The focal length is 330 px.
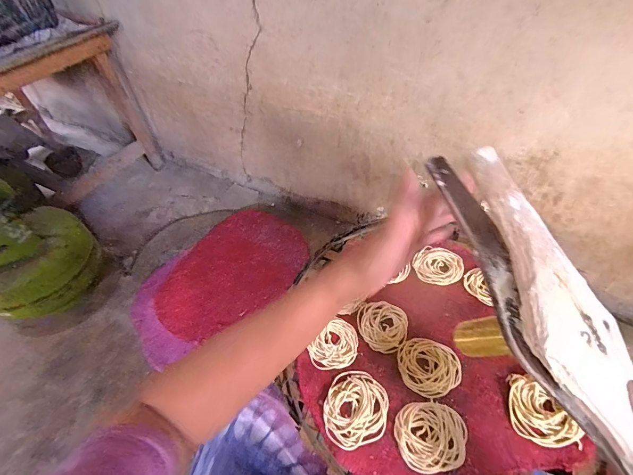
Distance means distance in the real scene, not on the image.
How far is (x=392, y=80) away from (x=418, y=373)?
20.32 inches

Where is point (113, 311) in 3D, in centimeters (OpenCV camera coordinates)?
(-50.3, 18.3, 80.8)

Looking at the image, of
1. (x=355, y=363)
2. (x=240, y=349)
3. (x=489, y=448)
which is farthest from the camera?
(x=355, y=363)

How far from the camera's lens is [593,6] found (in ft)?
1.394

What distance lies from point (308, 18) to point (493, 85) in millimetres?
365

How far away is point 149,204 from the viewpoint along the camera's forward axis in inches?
44.80

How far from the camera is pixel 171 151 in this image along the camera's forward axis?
1218 mm

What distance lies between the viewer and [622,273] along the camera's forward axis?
0.618 metres

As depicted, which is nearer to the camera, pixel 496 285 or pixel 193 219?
pixel 496 285

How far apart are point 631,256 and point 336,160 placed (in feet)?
2.014

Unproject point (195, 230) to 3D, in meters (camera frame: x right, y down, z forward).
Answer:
(-0.379, -0.021, 1.016)

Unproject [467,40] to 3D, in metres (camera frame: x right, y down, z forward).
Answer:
(0.239, -0.312, 0.517)

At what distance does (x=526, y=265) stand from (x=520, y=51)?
0.429m

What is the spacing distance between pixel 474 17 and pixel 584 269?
508mm

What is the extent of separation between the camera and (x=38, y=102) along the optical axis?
155.3cm

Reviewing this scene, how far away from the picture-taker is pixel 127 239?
3.440ft

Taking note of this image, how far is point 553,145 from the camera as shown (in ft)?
1.803

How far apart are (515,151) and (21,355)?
110.1 cm

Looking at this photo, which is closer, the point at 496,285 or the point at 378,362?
the point at 496,285

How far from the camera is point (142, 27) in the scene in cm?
89.7

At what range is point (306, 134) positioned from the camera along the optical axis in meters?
0.821

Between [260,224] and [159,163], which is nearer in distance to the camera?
[260,224]

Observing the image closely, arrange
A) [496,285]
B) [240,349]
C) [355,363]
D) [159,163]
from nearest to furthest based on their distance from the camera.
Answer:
[496,285] → [240,349] → [355,363] → [159,163]
